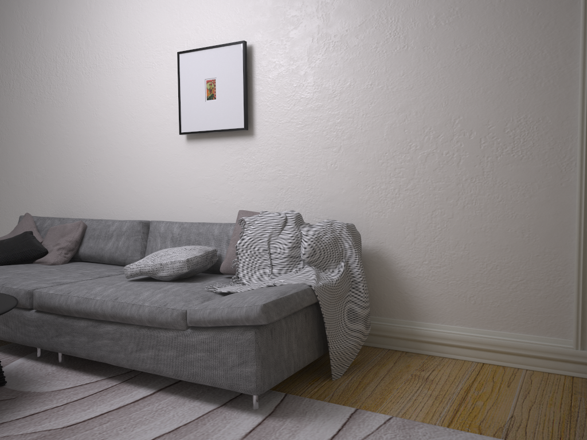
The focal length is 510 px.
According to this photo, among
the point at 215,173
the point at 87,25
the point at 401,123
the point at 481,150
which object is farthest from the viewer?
the point at 87,25

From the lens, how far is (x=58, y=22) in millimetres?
4234

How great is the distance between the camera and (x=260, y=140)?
132 inches

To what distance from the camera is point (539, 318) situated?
2.62 meters

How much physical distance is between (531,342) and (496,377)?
274 mm

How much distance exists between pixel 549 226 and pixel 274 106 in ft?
5.89

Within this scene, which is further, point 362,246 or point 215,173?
point 215,173

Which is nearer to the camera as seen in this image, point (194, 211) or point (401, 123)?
point (401, 123)

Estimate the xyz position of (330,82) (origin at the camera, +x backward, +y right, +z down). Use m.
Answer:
(-3.10, 0.10, -0.84)

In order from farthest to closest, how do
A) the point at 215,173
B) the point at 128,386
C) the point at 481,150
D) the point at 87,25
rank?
the point at 87,25 → the point at 215,173 → the point at 481,150 → the point at 128,386

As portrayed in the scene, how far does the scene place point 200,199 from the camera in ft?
11.9

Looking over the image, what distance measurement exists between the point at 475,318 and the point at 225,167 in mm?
1895

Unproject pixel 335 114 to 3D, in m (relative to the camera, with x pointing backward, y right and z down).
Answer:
(-3.09, 0.13, -0.64)

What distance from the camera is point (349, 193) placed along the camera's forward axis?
3.08 m

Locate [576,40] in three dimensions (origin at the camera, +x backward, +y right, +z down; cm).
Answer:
(-247, 128, -87)

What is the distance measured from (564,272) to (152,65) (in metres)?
3.09

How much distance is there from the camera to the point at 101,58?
4.02 metres

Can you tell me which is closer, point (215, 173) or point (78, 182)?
point (215, 173)

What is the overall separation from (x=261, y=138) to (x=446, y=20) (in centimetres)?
134

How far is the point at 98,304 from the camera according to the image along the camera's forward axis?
2485mm

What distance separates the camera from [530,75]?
2.57 meters

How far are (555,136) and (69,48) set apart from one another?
148 inches

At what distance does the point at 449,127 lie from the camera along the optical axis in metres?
2.78
